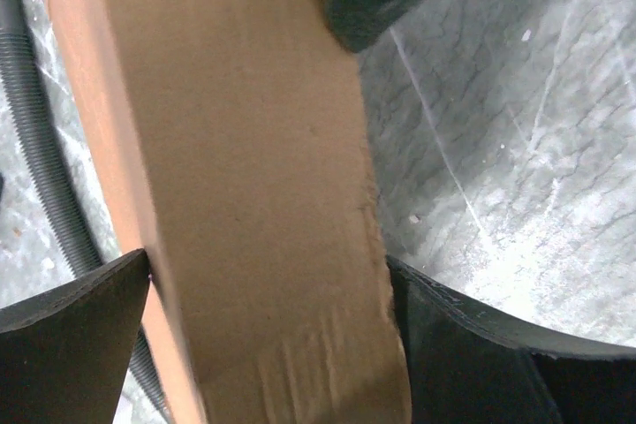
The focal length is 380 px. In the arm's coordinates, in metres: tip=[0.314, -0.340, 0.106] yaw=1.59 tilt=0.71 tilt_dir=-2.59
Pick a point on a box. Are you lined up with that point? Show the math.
Box: pixel (214, 83)
Going straight down, the gripper lands at: (264, 259)
Error right in the image ≈ 0.010 m, after correcting for the viewing angle (in raw pixels, the point is left of the landing spot)
Error up in the image ≈ 0.063 m
Image right, in the arm's axes = (cos(yaw), sin(yaw)) = (cos(1.59), sin(1.59)) = (-0.019, 1.000)
Image up, in the arm's axes = (-sin(yaw), cos(yaw)) = (-1.000, -0.019)
Move = error right × image right + error up × image up = 0.010 × (-0.019, 1.000) + 0.063 × (-1.000, -0.019) = (-0.063, 0.009) m
New position = tip + move = (0.314, -0.340) + (-0.063, 0.009) = (0.251, -0.331) m
Length of the move = √((-0.063)² + 0.009²) = 0.064 m
Lined up (within 0.02 m)? 0.064 ≥ 0.02, so no
